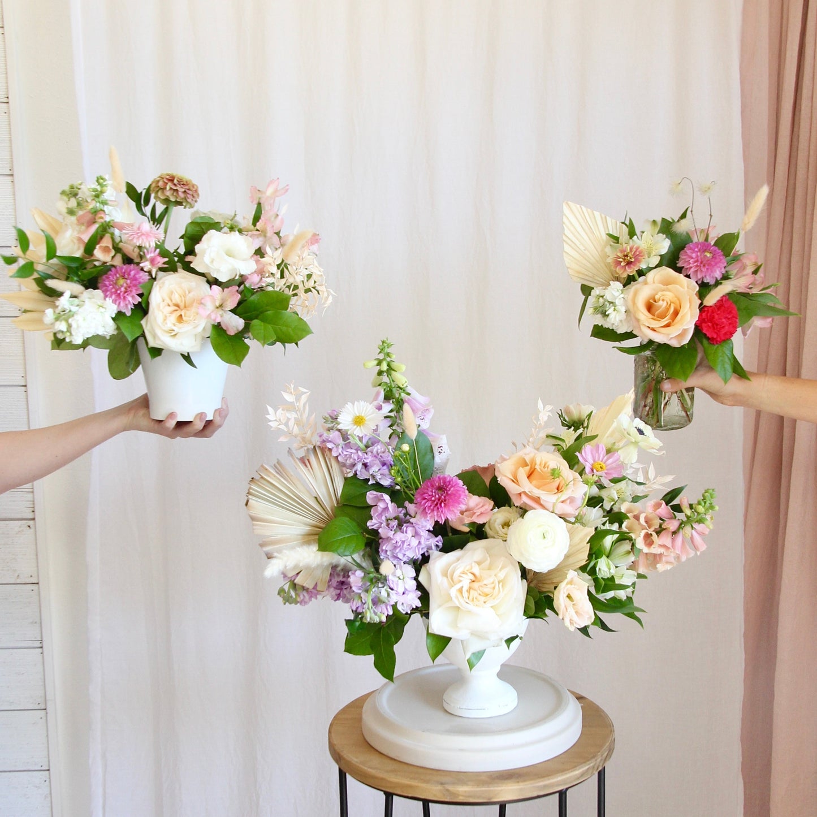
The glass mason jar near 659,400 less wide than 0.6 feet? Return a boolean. True
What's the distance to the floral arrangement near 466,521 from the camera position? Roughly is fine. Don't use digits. Five feet.
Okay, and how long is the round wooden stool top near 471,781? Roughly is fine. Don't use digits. One foot.
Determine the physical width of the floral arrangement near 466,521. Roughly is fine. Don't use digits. Two feet.
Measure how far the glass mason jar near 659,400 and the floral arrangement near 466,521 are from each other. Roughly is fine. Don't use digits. One foot.
